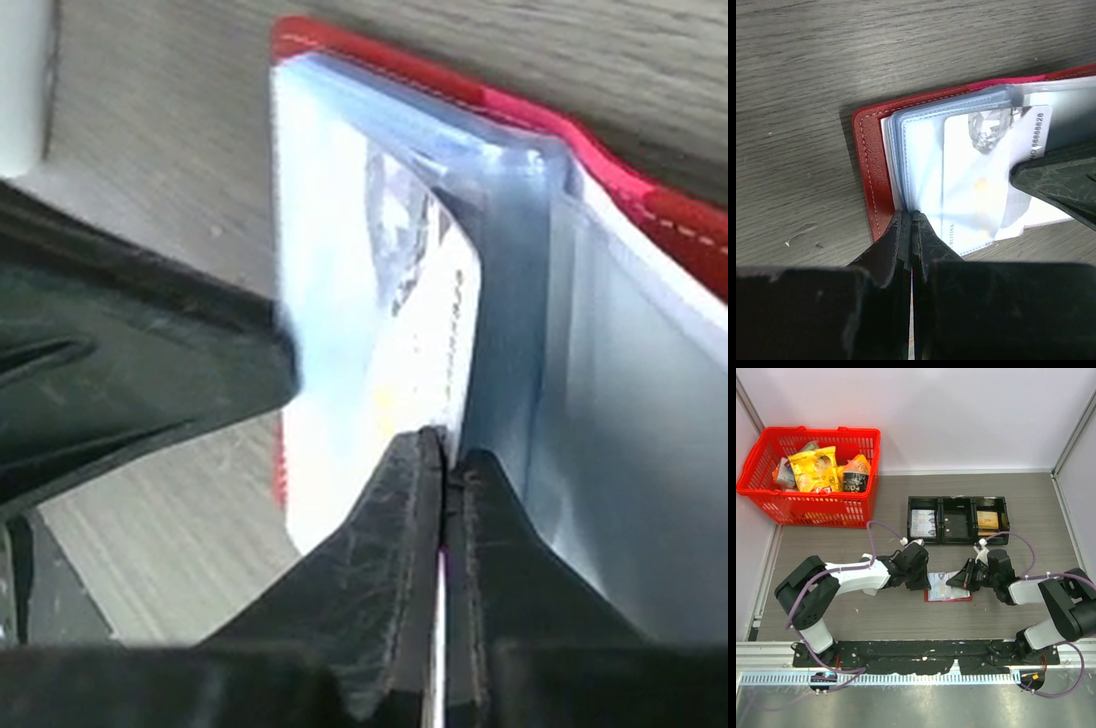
- Depth estimate for the sleeve near (685,448), please.
A. 122 mm
B. 77 mm
- A
- Quick sanity check: point (498,393) more than 100 mm out from the camera?
A. No
B. Yes
- B
- Point (190,56) is further than point (346,178) by how much?
A. 81 mm
B. 44 mm
- A
- How far does point (457,604) lie from the point of view of this shot?
A. 91 mm
B. 161 mm
- A
- Which object lies further away from the lens, point (178,143) or point (309,89)?
A. point (178,143)
B. point (309,89)
- A
- Distance of point (648,403) from the lens?
A. 128 mm
B. 205 mm
C. 329 mm
- A
- If you stretched a string from point (309,89) straight to the sleeve near (685,448), how long would it be?
A. 85 mm
B. 50 mm
- A
